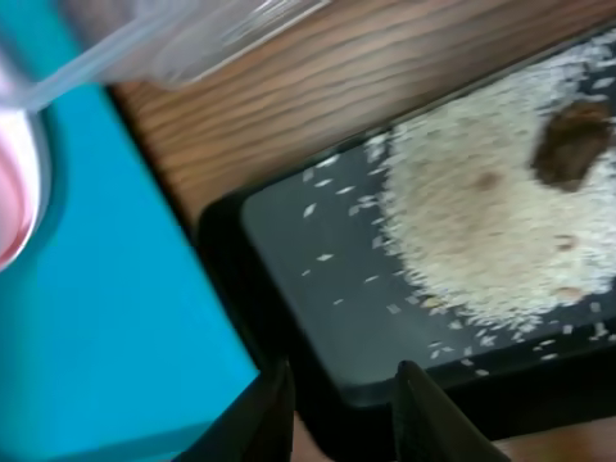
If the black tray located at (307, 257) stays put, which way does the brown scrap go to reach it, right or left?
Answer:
left
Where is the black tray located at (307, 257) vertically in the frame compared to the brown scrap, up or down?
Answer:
down
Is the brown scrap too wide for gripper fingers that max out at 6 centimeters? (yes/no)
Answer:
no
